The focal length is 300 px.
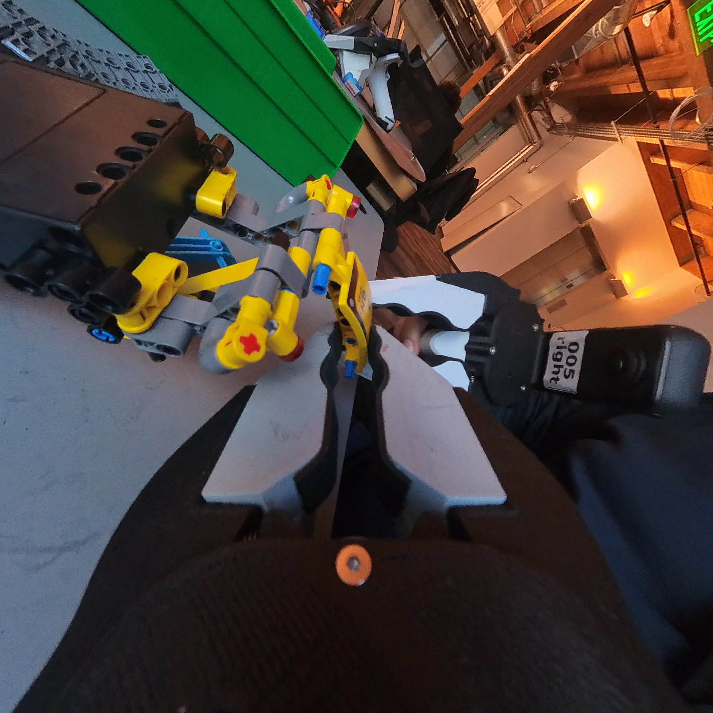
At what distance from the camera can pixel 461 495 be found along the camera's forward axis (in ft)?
0.21

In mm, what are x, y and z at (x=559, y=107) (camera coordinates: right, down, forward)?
(3362, -4112, 4947)

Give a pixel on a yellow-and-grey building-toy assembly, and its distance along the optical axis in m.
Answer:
[270,270], 0.078 m

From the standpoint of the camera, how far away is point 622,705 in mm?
37

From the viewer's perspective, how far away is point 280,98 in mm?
275

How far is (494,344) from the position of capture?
19.6cm

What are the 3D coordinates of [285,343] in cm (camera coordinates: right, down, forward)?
(-1.9, -0.3, 7.9)

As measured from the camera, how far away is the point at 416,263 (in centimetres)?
371.7

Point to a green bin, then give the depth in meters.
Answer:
(231,77), 0.259 meters

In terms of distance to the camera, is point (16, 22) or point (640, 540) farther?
point (640, 540)

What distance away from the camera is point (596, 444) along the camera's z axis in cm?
25.5

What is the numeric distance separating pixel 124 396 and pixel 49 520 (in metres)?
0.04

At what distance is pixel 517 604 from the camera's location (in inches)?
1.79

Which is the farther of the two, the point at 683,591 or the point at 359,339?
the point at 683,591

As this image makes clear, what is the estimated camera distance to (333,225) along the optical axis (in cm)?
10.1

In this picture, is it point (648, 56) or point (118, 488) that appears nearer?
point (118, 488)

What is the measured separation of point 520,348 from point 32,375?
0.25 meters

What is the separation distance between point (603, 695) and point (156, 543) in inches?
2.82

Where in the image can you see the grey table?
[77, 424]
